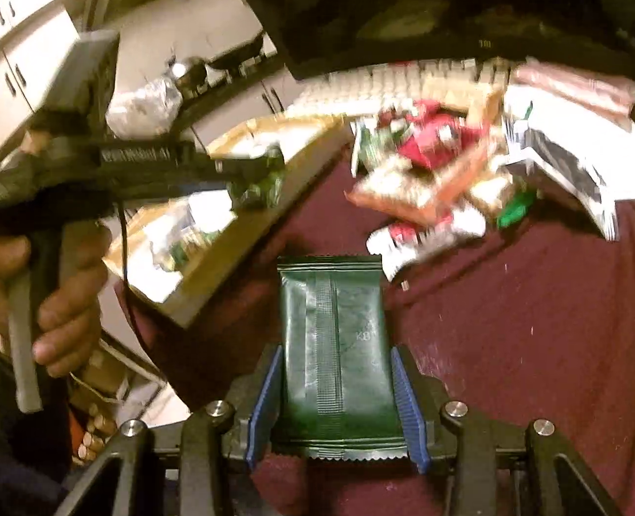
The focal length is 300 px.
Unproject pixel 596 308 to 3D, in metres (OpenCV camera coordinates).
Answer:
(0.158, 0.026, 0.115)

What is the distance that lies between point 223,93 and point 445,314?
3.969ft

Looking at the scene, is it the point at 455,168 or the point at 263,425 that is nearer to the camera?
the point at 263,425

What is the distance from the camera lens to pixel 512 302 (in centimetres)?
14.5

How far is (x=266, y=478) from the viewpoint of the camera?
131 mm

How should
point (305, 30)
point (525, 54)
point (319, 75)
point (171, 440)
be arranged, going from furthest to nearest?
point (319, 75) → point (305, 30) → point (525, 54) → point (171, 440)

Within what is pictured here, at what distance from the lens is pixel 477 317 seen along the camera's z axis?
0.493 feet

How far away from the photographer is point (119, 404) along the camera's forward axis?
1.096 m

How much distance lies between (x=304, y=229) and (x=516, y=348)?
0.195 meters

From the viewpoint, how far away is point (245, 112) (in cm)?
111.7

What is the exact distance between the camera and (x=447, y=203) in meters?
0.169

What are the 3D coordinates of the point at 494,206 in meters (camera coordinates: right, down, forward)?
(0.109, -0.033, 0.162)

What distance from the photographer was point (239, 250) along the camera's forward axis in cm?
24.6

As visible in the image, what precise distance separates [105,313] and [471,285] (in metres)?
1.209

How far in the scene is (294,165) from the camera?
273 millimetres

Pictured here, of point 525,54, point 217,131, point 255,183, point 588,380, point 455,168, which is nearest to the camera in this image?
point 588,380

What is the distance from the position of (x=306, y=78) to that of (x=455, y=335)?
48.7 cm

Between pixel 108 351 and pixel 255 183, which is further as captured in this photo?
pixel 108 351

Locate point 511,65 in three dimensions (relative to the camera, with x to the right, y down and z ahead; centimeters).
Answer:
(22.6, -23.7, 25.1)

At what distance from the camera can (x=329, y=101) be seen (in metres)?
0.401

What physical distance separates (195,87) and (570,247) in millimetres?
1434

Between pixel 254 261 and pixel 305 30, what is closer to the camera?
pixel 254 261

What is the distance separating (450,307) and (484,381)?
0.050 meters
